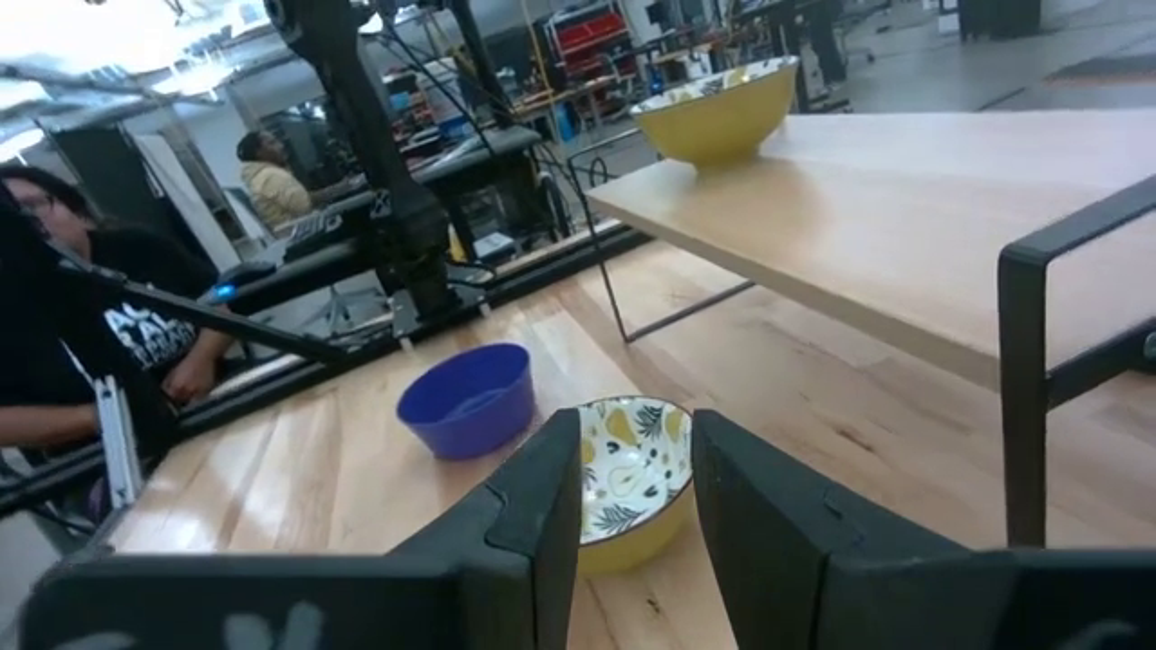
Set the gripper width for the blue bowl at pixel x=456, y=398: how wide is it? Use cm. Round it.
10 cm
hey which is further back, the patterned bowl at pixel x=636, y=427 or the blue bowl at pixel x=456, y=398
the blue bowl
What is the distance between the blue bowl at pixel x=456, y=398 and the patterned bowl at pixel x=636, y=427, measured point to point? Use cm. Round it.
23 cm
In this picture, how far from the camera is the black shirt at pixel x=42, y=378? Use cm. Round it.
124 cm
